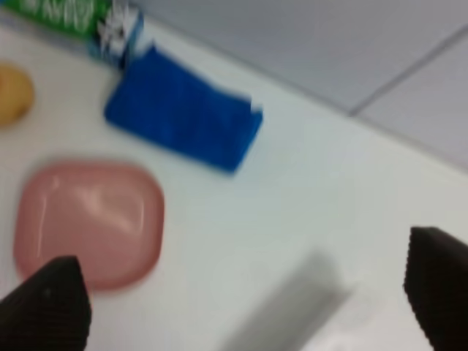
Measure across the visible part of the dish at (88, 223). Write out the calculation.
Real span ≈ 13.6 cm
Opposite edges: (17, 221), (162, 229)
Apparent span = √((162 − 17)² + (229 − 221)²) = 145 px
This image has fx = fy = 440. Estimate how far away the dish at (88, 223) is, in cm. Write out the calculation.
Distance = focal length × real span / apparent span = 440 × 13.6 / 145 = 41.3 cm
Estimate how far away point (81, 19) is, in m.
0.456
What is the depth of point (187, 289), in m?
0.452
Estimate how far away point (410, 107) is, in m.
0.492
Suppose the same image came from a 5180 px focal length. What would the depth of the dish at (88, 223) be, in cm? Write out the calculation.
Distance = focal length × real span / apparent span = 5180 × 13.6 / 145 = 485.8 cm
